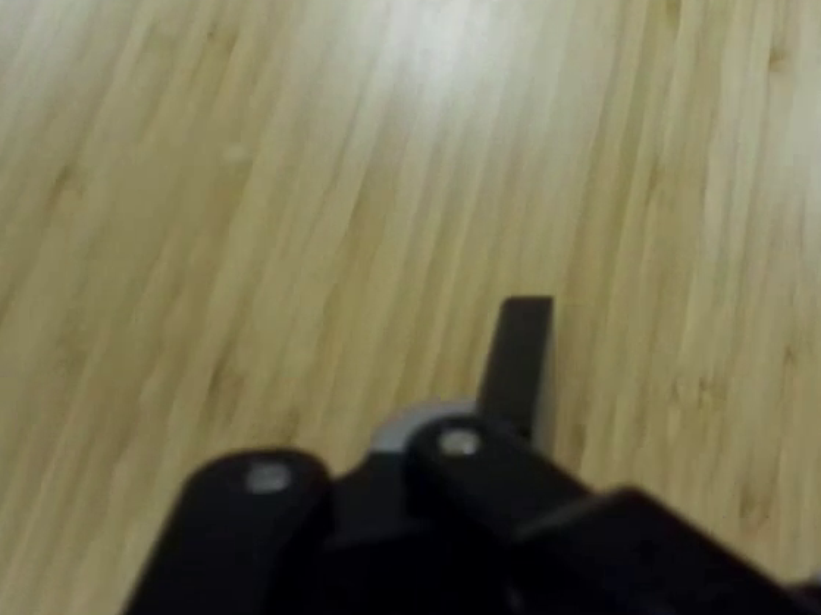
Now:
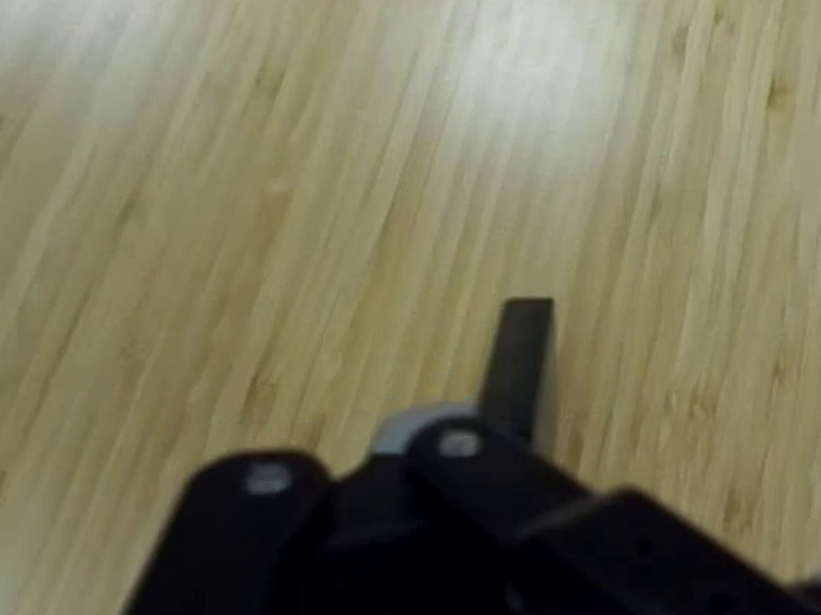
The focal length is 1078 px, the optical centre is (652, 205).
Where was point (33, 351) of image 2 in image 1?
out of view
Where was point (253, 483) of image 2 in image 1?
on the gripper
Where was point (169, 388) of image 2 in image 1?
[118, 380]
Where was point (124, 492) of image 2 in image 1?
[67, 500]
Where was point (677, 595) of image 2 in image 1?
on the gripper
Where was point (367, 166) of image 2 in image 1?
[338, 131]
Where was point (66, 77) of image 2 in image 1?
out of view
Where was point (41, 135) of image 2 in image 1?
out of view
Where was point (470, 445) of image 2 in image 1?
on the gripper
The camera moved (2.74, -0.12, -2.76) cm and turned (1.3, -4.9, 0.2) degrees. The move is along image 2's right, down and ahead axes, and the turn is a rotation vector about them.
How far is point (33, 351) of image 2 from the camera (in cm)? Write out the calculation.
Same point in image 1: out of view, so can't triangulate
Estimated depth ≈ 30.7 cm
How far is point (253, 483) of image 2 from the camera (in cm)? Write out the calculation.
Same point in image 1: it moves with the camera, so can't triangulate
Estimated depth ≈ 10.5 cm
